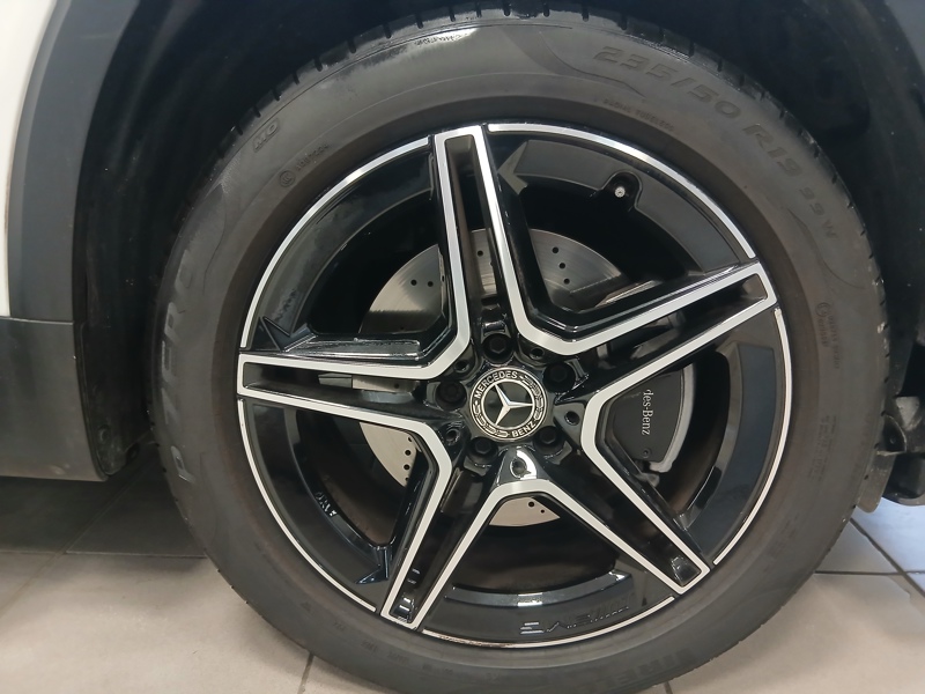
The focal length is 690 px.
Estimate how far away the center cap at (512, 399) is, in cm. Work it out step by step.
Edge pixels: (469, 403), (546, 403)
Real size ~ 7.6 cm
Size in the image = 546 - 469 = 77 px
Distance from the camera = focal length * real size / size in the image = 690 * 7.6 / 77 = 68.1 cm
